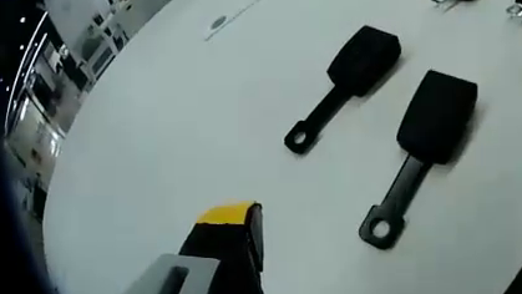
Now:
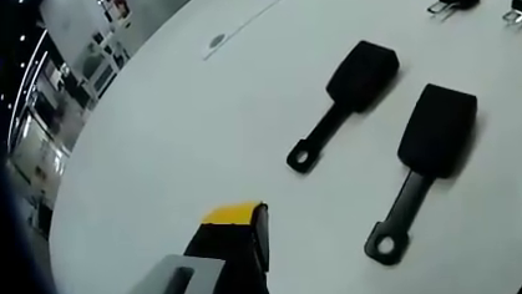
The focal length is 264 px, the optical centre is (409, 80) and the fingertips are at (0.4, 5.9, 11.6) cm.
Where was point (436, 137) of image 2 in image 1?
[436, 121]
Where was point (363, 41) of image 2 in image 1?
[366, 26]
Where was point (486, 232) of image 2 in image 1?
[483, 220]
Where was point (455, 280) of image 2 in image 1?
[450, 268]
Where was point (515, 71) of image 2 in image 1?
[516, 62]
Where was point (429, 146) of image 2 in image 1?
[428, 131]
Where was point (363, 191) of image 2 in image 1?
[360, 173]
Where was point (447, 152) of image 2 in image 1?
[446, 138]
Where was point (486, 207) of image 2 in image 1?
[483, 195]
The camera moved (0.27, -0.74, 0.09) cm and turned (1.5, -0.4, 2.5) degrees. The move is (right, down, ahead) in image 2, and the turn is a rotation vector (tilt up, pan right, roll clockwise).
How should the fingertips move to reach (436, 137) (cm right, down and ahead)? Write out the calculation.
Same point in image 1: (436, 121)
Lens distortion: small
With the camera's turn undone = (436, 121) rotated by (-1.5, 0.4, -2.5) degrees = (440, 127)
Parallax in y = 127 − 137 = -10 px
Pixels from centre = 127 − 80 = 47 px
Depth = (focal length × move down − pixels from centre × move ahead) ÷ parallax = (264 × (-0.74) − 47 × 0.09) ÷ (-10) = (-195.36 − 4.23) ÷ (-10) = -199.59 ÷ (-10) = 20.0 cm
Right of the camera = (x − centre x) × depth ÷ focal length = (436 − 409) × 20.0 ÷ 264 = 2.0 cm
Down from the camera = (y − centre y) × depth ÷ focal length = (137 − 80) × 20.0 ÷ 264 = 4.3 cm
From the fingertips = (right, down, depth) − fingertips = (2.0, 4.3, 20.0) − (0.4, 5.9, 11.6) = (1.6, -1.6, 8.4) cm
Between the fingers? no
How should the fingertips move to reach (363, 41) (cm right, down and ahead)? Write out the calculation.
Same point in image 1: (366, 26)
Lens distortion: small
With the camera's turn undone = (366, 26) rotated by (-1.5, 0.4, -2.5) degrees = (366, 35)
Parallax in y = 35 − 41 = -6 px, too small to triangulate
Depth by eye ≈ 29.2 cm
Right of the camera = (x − centre x) × depth ÷ focal length = (363 − 409) × 29.2 ÷ 264 = -5.1 cm
Down from the camera = (y − centre y) × depth ÷ focal length = (41 − 80) × 29.2 ÷ 264 = -4.3 cm
From the fingertips = (right, down, depth) − fingertips = (-5.1, -4.3, 29.2) − (0.4, 5.9, 11.6) = (-5.5, -10.2, 17.6) cm
Between the fingers? no
